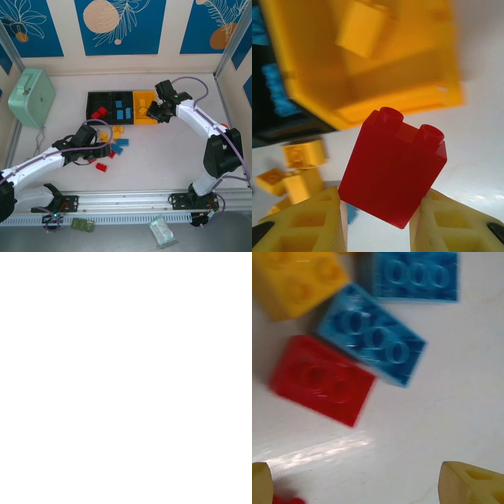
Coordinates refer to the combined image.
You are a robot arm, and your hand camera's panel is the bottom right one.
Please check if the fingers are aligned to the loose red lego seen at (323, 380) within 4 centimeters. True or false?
true
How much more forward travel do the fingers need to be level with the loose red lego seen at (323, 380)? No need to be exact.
The approach-axis offset between the TCP and the loose red lego seen at (323, 380) is 6 centimeters.
